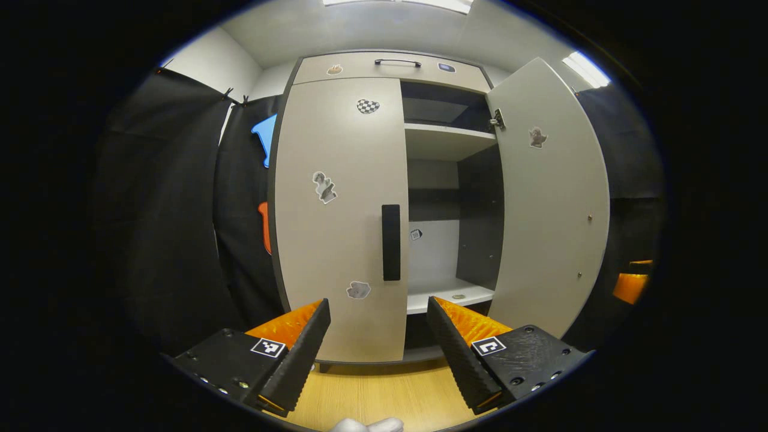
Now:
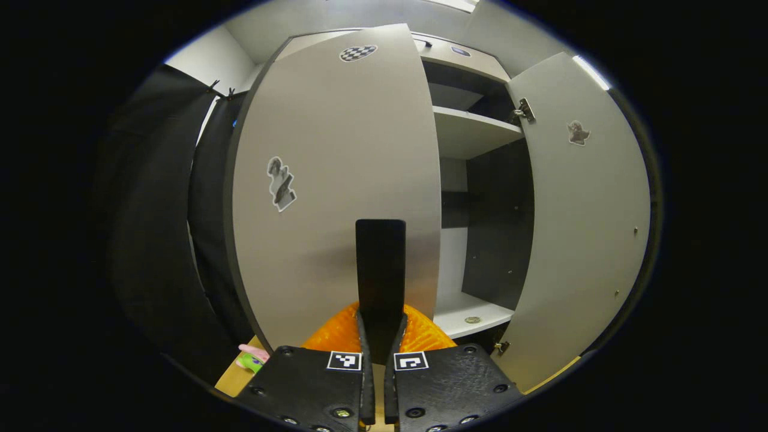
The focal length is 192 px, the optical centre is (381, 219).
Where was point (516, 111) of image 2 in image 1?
[491, 121]
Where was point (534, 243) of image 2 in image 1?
[506, 231]
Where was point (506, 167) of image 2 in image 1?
[486, 169]
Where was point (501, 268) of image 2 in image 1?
[484, 253]
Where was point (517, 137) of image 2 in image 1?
[492, 143]
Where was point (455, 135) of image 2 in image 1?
[441, 144]
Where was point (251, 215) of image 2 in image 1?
[288, 208]
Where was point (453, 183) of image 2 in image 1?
[447, 182]
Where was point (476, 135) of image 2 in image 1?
[458, 144]
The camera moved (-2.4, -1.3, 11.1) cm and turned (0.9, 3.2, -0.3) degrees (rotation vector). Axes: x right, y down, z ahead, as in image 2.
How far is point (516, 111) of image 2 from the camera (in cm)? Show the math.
In image 1: (491, 121)
Lens distortion: too large to triangulate
Depth by eye ≈ 25.3 cm
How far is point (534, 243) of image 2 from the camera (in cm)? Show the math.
In image 1: (506, 231)
Lens distortion: too large to triangulate
Depth by eye ≈ 27.1 cm
